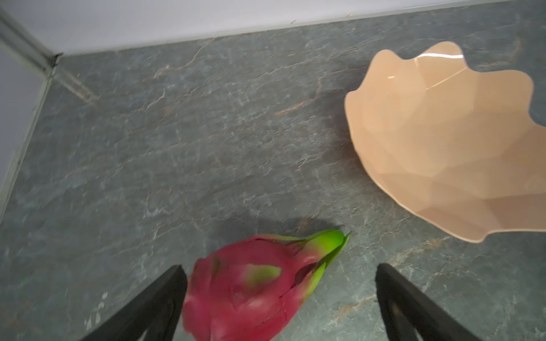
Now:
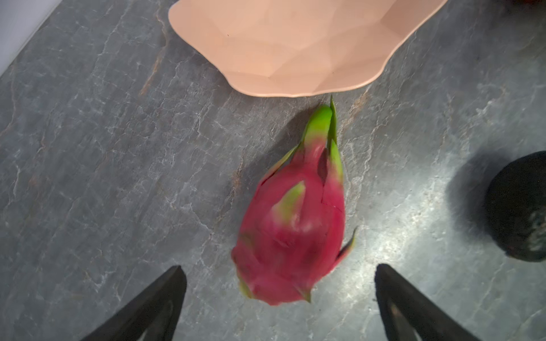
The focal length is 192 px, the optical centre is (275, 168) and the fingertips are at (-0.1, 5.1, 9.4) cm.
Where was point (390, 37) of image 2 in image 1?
[492, 220]
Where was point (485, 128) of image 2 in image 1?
out of view
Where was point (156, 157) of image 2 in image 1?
[258, 160]
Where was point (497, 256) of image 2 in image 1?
out of view
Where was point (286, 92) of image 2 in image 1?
[391, 193]
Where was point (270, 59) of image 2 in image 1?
[385, 163]
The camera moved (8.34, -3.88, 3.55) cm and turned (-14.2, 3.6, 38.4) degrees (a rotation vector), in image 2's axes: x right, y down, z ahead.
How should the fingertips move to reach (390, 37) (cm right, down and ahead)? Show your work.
Same point in image 1: (492, 220)
Lens distortion: small
With the camera's turn undone = (492, 220) rotated by (14.2, -3.6, -38.4) degrees = (448, 34)
Disparity in x = 448 - 390 = 58 px
Pixels from centre = 448 - 275 = 173 px
Depth = (focal length * move right - pixels from centre * move ahead) / disparity = (192 * 8.34 - 173 * 3.55) / 58 = (1601.28 - 614.15) / 58 = 987.13 / 58 = 17.0 cm
Right of the camera: about 10.2 cm
Down from the camera: about -10.9 cm
Offset = (right, down, depth) - fingertips = (10.2, -10.9, 17.0) - (-0.1, 5.1, 9.4) = (10.3, -16.0, 7.6) cm
Between the fingers? no
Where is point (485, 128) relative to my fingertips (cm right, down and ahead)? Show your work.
Same point in image 1: out of view, so can't triangulate
Depth by eye: about 20.1 cm
Right of the camera: about 22.1 cm
Down from the camera: about -3.9 cm
Offset = (right, down, depth) - fingertips = (22.1, -3.9, 20.1) - (-0.1, 5.1, 9.4) = (22.2, -9.0, 10.7) cm
Between the fingers? no
